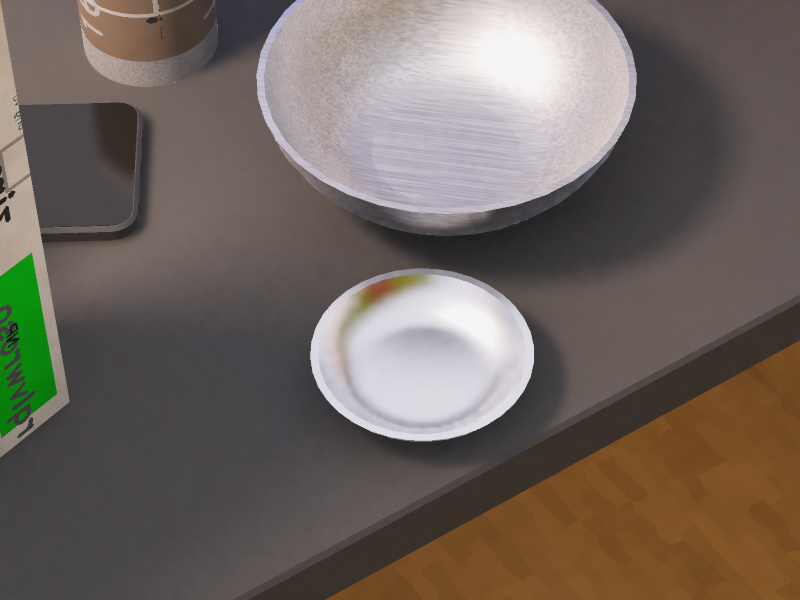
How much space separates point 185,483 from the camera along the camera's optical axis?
3.037 feet

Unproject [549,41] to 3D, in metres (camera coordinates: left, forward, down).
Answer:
(-0.063, 1.046, -0.109)

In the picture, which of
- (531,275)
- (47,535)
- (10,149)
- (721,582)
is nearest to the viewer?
(10,149)

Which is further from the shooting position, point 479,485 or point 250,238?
point 250,238

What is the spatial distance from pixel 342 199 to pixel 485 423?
0.109 m

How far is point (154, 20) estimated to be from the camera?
103.6cm

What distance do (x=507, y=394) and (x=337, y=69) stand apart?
184 millimetres

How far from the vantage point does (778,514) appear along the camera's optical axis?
5.648 ft

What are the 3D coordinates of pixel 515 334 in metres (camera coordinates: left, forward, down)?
(-0.044, 0.954, 0.013)

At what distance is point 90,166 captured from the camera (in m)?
1.022

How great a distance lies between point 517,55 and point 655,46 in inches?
2.62

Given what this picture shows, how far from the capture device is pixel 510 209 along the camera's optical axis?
3.131ft

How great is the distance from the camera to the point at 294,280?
99.1 centimetres

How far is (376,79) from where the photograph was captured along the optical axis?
105.3 cm

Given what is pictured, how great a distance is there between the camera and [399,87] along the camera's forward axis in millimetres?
1056

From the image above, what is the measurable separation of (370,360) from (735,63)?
23.0 cm

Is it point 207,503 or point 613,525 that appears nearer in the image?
point 207,503

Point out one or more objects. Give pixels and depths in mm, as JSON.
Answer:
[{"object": "bowl", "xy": [422, 354], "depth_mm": 960}]
